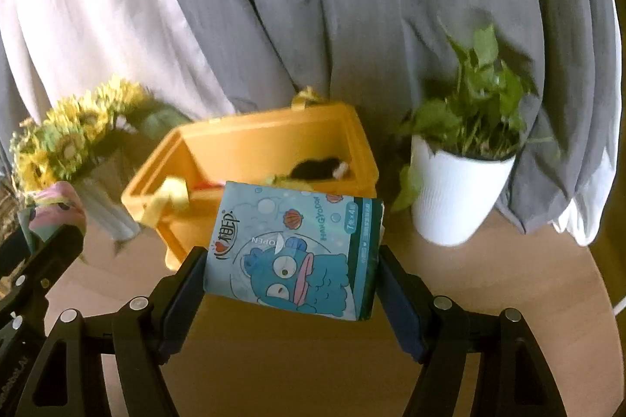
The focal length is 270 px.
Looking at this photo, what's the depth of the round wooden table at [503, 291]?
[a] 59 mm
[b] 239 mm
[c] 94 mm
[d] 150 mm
[b] 239 mm

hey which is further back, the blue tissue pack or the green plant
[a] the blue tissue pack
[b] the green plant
[b] the green plant

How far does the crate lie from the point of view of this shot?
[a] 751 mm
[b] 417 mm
[b] 417 mm

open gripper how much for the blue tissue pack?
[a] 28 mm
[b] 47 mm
[b] 47 mm

